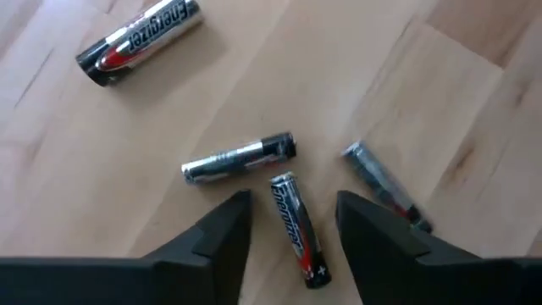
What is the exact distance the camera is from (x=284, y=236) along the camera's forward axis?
0.089m

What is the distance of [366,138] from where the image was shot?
8.9cm

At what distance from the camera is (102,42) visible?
8.7 centimetres

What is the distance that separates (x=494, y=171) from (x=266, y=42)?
0.279 ft

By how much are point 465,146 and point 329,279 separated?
0.200 ft

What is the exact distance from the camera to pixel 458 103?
8.8 centimetres

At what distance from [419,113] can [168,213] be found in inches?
3.44

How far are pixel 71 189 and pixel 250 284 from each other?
2.60 inches

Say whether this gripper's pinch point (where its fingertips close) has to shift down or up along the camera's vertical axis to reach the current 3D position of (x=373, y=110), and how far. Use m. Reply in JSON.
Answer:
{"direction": "up", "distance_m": 0.033}

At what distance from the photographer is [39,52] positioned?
9.0 cm

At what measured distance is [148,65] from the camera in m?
0.090

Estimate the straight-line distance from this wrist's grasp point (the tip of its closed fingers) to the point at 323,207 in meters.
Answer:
0.022

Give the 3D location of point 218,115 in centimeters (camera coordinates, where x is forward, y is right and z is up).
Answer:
(8.9, -1.8, 1.3)

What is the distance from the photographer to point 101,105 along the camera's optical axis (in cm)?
9.0

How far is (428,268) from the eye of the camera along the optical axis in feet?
0.178

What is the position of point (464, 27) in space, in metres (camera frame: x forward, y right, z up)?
(0.088, 0.062, 0.041)

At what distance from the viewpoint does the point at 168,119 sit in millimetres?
90

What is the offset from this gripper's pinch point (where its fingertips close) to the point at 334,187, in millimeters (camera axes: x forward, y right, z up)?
(-21, 10, 8)

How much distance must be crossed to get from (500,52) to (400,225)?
67 millimetres

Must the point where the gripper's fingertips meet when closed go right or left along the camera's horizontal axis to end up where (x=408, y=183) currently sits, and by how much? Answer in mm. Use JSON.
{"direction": "right", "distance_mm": 34}

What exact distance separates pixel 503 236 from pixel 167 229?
0.357 ft

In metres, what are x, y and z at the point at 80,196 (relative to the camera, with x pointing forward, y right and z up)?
(0.089, -0.063, -0.013)
